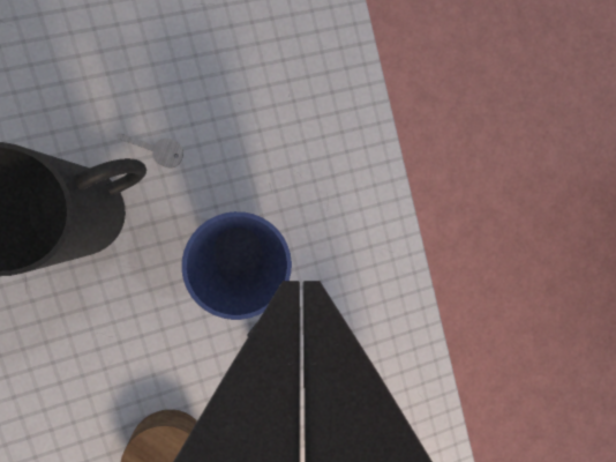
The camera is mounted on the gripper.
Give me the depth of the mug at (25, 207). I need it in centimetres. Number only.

29.5

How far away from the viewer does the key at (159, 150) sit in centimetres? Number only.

31.6

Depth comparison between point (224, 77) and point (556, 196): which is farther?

point (556, 196)

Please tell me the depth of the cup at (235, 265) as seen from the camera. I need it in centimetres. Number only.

33.2

